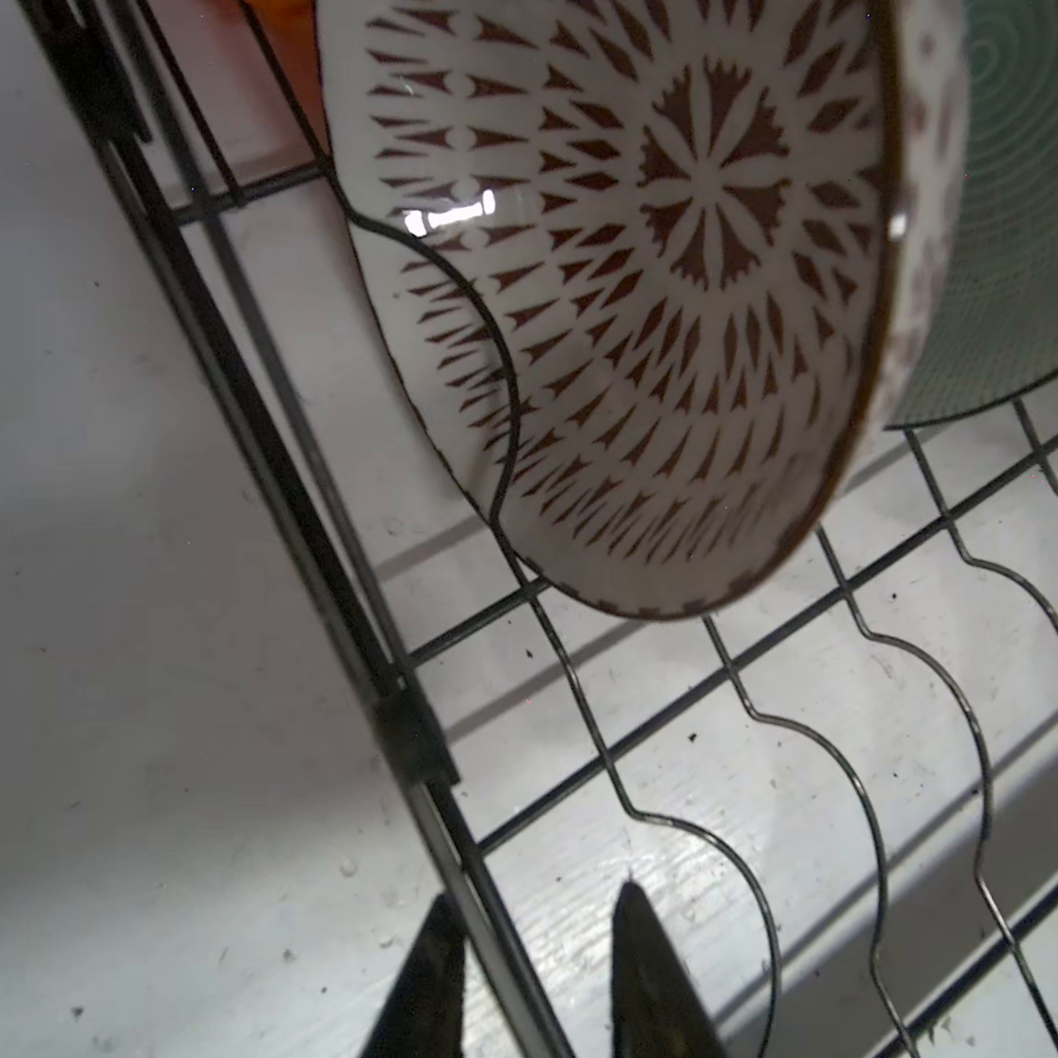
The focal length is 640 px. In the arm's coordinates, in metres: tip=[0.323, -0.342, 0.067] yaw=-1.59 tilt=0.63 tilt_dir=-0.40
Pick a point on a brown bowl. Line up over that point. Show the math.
Brown bowl: pixel (652, 293)
Spot straight below the gripper: (467, 814)
Offset right in the image ≈ 0.028 m
Offset up in the image ≈ 0.101 m
Image right, in the arm's axes = (cos(yaw), sin(yaw)) = (cos(-1.59), sin(-1.59)) = (-0.019, -1.000)
Image up, in the arm's axes = (-sin(yaw), cos(yaw)) = (1.000, -0.019)
Move = offset right × image right + offset up × image up = 0.028 × (-0.019, -1.000) + 0.101 × (1.000, -0.019) = (0.100, -0.030) m
New position = tip + move = (0.323, -0.342) + (0.100, -0.030) = (0.423, -0.372) m
Distance to move = √(0.100² + (-0.030)²) = 0.104 m
Lined up already (within 0.02 m)? 0.104 ≥ 0.02, so no
